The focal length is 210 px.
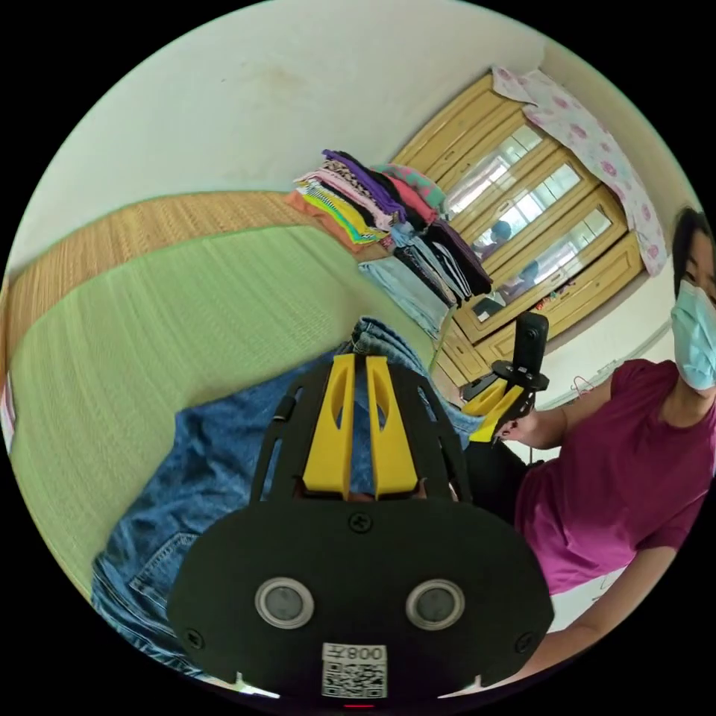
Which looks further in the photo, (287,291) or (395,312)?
(395,312)

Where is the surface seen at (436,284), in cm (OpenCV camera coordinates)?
(68.4, -72.3, 173.7)

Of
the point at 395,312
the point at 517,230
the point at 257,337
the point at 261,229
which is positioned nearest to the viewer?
the point at 257,337

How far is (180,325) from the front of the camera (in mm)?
489

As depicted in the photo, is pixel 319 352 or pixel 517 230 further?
pixel 517 230

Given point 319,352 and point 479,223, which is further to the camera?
point 479,223

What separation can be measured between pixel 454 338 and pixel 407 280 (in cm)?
168.8

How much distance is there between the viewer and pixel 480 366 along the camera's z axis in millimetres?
2929

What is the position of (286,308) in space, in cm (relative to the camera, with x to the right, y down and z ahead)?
(-28.4, -21.7, 76.0)

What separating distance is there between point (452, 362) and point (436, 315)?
6.135 feet

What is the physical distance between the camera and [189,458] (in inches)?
14.17

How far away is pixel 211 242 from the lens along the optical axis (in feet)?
2.194

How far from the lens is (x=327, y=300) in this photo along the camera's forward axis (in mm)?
920

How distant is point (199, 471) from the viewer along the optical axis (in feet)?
1.199

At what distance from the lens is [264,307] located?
2.295 feet

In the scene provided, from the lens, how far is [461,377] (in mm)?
3193

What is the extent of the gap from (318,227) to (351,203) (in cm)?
27.5

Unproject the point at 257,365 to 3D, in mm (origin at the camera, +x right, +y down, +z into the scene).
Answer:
(-311, 1, 595)

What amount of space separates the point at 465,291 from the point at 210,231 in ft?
6.139

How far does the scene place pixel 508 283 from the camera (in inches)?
89.13

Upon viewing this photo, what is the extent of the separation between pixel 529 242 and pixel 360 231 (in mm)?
2269

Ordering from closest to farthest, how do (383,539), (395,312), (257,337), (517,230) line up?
(383,539), (257,337), (395,312), (517,230)

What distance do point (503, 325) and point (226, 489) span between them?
318.1 centimetres
